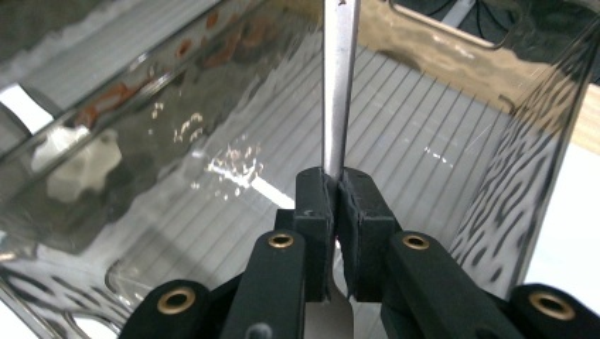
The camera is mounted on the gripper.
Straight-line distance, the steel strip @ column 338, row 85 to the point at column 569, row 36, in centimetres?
roughly 18 centimetres
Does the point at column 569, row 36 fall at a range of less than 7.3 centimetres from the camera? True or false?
false
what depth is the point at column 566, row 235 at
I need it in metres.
I'd estimate 0.17 metres.
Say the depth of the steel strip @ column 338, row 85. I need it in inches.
Somewhere near 3 inches.
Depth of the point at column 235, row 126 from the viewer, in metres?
Around 0.21 metres.
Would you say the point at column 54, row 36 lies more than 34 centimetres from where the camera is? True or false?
false
